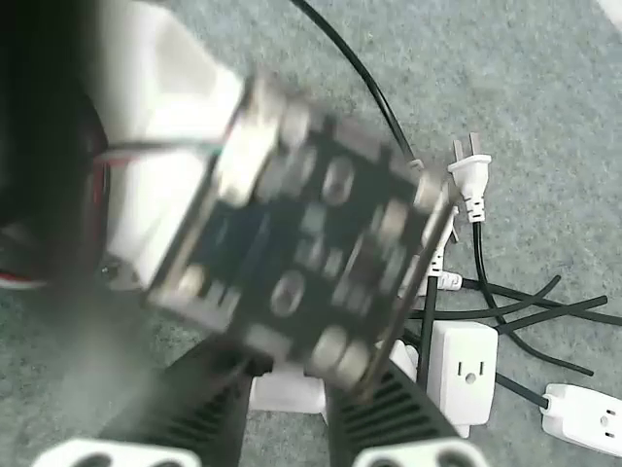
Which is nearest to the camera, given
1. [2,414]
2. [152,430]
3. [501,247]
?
[152,430]

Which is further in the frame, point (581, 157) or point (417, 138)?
point (581, 157)

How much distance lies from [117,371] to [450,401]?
15.8 centimetres

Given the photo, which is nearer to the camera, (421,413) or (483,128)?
(421,413)

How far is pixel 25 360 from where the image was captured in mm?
185

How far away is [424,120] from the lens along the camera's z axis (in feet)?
0.889

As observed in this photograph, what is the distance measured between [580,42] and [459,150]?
0.157 metres

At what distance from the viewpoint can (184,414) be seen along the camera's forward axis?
0.083m

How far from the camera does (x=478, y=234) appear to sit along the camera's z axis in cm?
26.2

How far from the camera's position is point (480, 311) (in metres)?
0.248

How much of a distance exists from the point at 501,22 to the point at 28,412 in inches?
14.00

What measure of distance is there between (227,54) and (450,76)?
5.57 inches

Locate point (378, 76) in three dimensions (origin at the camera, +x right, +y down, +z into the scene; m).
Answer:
(0.035, -0.096, 0.267)

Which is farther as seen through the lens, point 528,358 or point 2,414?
point 528,358

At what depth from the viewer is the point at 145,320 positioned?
0.201m

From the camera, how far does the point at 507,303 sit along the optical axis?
26.3 cm

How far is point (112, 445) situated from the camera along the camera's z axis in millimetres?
72

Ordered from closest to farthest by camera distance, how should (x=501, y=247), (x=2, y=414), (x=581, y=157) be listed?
(x=2, y=414) → (x=501, y=247) → (x=581, y=157)

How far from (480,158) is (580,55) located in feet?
0.496

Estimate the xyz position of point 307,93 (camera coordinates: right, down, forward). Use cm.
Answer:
(-0.7, -8.0, 25.0)

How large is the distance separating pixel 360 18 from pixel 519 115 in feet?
0.405

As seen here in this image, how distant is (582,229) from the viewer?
292 mm

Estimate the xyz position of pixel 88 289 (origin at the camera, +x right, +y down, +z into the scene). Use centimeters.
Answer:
(-10.3, 2.5, 19.5)
